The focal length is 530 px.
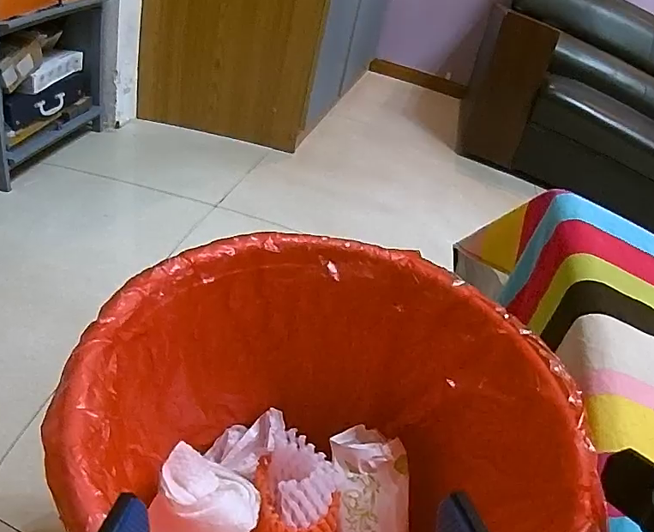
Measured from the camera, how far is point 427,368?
1.084 ft

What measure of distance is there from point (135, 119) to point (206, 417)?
4.380ft

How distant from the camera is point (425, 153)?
168.9 cm

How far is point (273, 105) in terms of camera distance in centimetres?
138.5

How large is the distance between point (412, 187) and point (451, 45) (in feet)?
3.888

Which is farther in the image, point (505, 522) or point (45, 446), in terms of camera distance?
point (505, 522)

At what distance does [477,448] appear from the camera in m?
0.301

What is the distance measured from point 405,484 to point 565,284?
0.210m

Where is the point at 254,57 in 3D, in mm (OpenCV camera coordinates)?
(-182, -558, 1321)

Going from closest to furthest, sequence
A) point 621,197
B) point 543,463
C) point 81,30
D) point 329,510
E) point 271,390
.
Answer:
point 543,463, point 329,510, point 271,390, point 81,30, point 621,197

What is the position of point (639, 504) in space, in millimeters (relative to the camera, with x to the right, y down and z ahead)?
(93, 64, 123)

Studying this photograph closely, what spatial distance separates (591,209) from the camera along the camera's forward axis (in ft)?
1.649

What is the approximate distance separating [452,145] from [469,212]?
1.614 ft

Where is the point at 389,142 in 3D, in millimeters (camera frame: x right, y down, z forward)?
(203, -408, 1688)

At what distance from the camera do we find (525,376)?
0.938 feet

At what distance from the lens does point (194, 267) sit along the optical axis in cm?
28.8

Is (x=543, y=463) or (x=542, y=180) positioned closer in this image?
(x=543, y=463)

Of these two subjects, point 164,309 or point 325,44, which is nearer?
point 164,309

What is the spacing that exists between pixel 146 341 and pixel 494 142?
164.2 centimetres

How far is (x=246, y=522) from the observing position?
286 millimetres

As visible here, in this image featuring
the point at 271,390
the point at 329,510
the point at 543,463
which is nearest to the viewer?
the point at 543,463

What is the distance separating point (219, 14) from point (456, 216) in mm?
822

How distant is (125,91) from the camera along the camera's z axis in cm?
139.2
